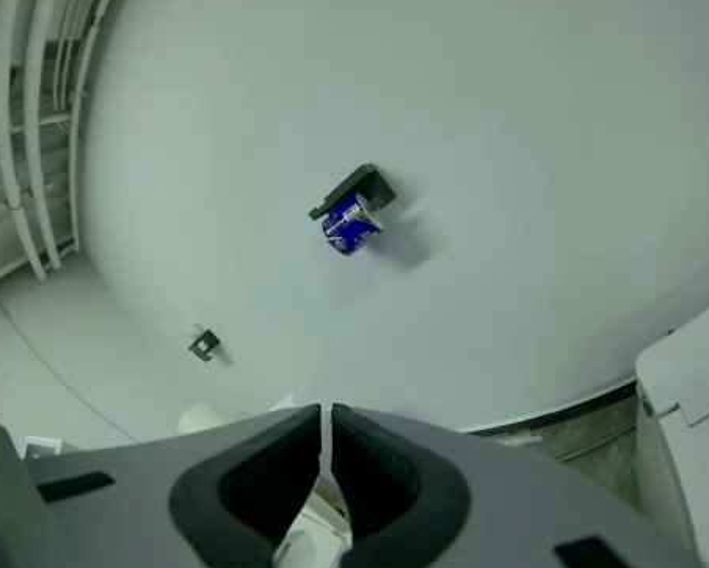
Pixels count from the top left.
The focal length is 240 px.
Looking through the camera, the spot at pixel 540,402 is about 70.1 cm away.
Looking through the camera, the spot at pixel 534,222 is about 47.4 cm away.
Looking through the camera, the spot at pixel 414,173 is about 51.0 cm away.
Looking through the camera, the spot at pixel 414,303 is about 67.4 cm away.
Looking through the camera, the spot at pixel 145,127 is about 63.0 cm away.
